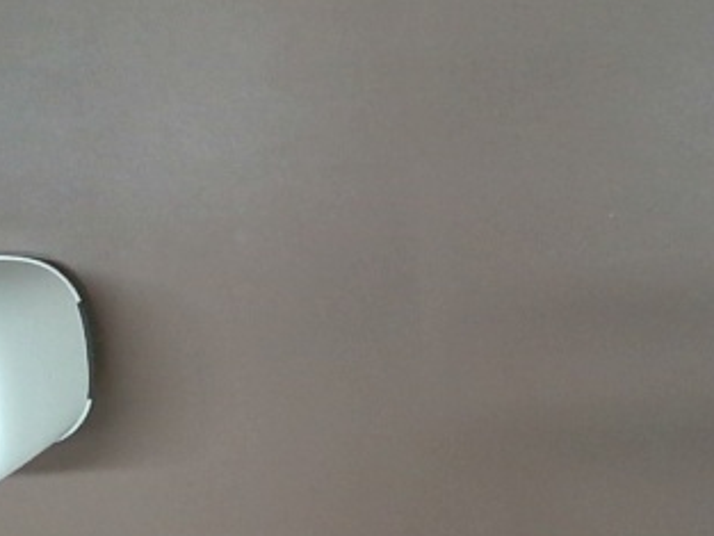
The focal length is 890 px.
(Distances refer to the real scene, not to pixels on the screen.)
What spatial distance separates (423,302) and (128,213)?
216 mm

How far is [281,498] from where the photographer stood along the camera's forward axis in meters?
0.64

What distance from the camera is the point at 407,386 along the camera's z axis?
63.3 centimetres

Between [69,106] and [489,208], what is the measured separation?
29.8 cm

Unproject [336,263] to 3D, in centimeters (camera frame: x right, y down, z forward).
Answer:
(-1.5, -0.2, 62.7)

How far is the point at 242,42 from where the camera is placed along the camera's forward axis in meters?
0.62

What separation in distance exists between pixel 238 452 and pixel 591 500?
26.3cm

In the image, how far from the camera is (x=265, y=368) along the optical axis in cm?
63.5

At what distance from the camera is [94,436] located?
644mm

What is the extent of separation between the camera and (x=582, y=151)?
61.5 centimetres

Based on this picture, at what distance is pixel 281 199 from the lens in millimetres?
624

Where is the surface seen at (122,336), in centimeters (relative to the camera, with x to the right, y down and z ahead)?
(-17.0, 5.0, 63.6)

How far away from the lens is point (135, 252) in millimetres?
631

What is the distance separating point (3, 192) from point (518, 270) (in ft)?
1.20

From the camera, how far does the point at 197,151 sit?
2.045 ft

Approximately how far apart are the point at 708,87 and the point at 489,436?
28.1cm

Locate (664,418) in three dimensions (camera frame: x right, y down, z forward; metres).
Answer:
(0.222, 0.109, 0.629)

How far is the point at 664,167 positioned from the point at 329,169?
0.23m
